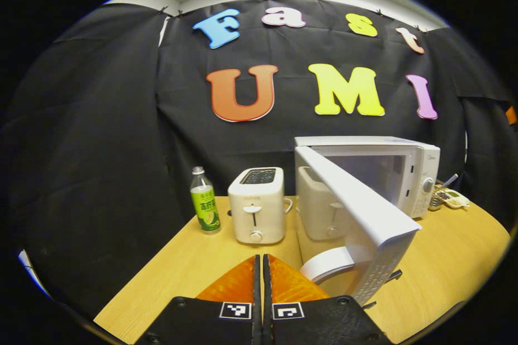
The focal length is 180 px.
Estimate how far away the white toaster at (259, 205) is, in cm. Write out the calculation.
Actual span ≈ 11.6 cm
Edge pixels: (231, 207), (285, 205)
Apparent span = √((285 - 231)² + (207 - 205)²) = 54 px
Distance = focal length × actual span / apparent span = 180 × 11.6 / 54 = 38.7 cm
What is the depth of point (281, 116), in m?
0.684
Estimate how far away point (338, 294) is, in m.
0.120
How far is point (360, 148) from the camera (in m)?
0.346
